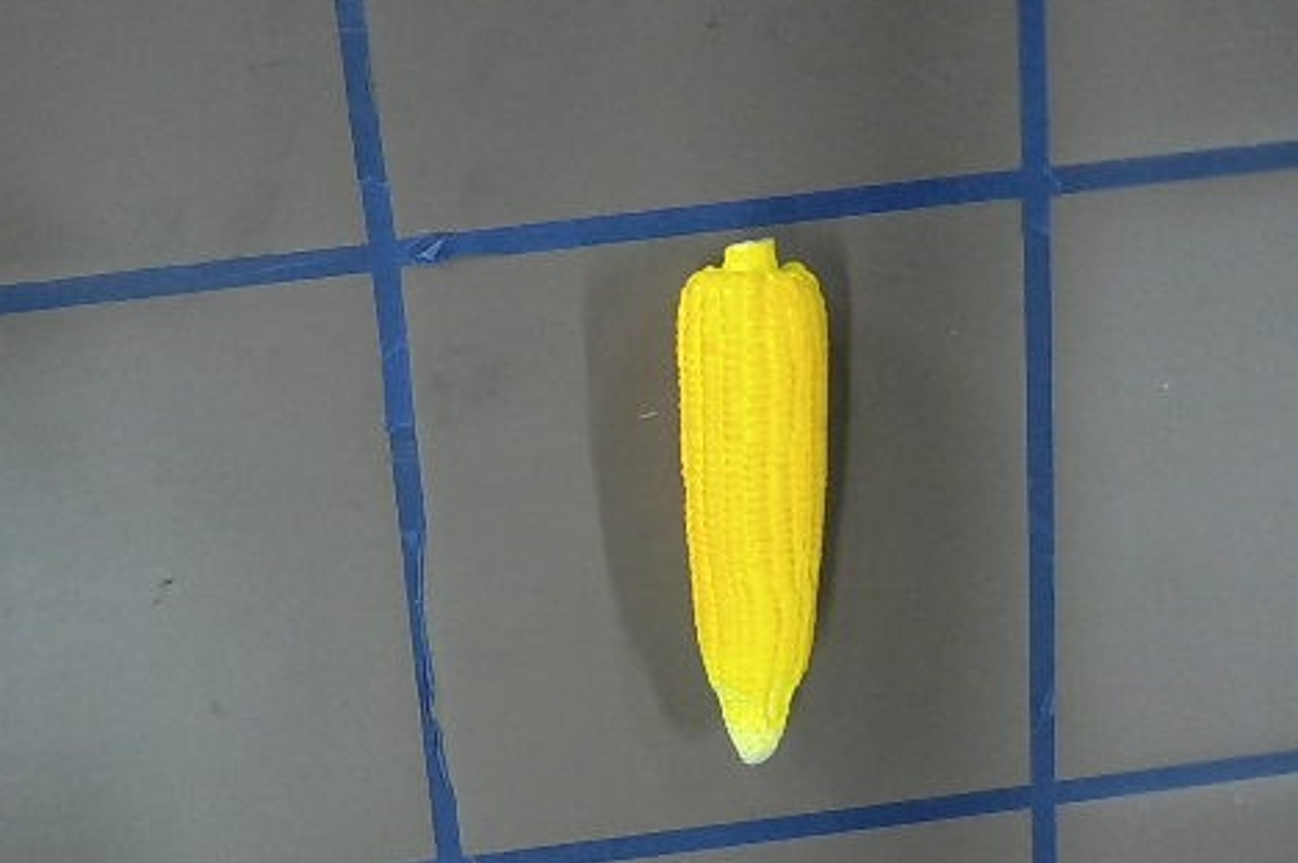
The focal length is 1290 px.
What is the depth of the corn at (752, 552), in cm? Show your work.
True size ≈ 18.7 cm
Endpoints: (752, 242), (752, 762)
Size in the image = 762 − 242 = 520 px
Distance from the camera = focal length × true size ÷ size in the image = 1290 × 18.7 ÷ 520 = 46.4 cm
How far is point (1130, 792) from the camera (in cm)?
51.4
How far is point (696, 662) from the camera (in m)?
0.493
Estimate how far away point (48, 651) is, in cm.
47.9
